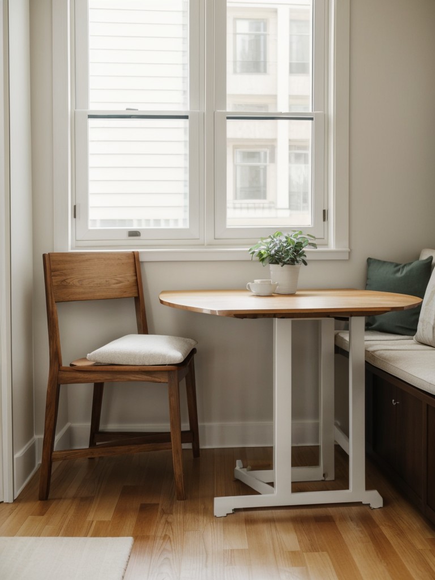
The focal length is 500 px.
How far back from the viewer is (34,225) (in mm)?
2391

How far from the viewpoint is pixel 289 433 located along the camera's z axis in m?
1.83

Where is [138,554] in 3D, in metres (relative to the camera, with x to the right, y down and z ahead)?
(-0.25, 0.84, 1.58)

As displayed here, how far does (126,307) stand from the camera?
97.5 inches

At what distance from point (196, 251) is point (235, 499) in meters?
1.17

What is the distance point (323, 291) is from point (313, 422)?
0.72 metres

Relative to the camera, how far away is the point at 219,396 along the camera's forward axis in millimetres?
2512

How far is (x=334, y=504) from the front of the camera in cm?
189

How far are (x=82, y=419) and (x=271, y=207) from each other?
1.45 meters

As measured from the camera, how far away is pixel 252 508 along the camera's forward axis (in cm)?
186

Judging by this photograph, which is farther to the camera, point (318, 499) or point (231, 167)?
point (231, 167)

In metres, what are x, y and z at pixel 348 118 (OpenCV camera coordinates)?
(0.65, -0.86, 2.48)

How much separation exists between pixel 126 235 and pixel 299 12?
4.70 feet

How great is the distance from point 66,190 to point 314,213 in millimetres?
1242

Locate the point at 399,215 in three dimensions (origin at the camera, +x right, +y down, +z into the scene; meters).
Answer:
(0.93, -0.38, 2.55)

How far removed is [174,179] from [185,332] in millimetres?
777

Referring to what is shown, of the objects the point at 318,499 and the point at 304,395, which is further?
the point at 304,395

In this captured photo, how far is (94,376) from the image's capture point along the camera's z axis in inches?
77.2

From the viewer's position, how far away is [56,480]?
2.14 m

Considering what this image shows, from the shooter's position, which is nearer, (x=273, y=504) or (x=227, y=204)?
(x=273, y=504)

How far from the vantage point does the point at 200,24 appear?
246cm
